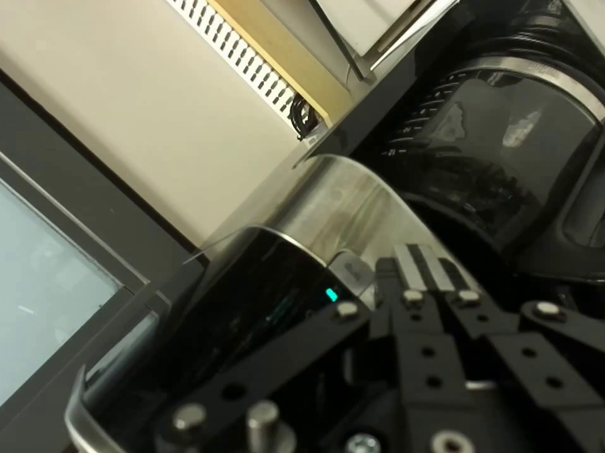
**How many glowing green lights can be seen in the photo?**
Just one

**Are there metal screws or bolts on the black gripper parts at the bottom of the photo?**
Yes, several metal screws or bolts are visible on the black gripper parts.

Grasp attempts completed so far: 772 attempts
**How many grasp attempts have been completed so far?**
So far, 772 attempts have been completed.

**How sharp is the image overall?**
The image is somewhat soft and blurry rather than crisp.

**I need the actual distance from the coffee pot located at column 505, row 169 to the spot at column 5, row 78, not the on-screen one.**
About 48.8 centimetres apart.

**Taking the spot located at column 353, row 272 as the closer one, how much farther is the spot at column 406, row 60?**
Estimated 15.3 centimetres.

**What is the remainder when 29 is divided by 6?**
Five

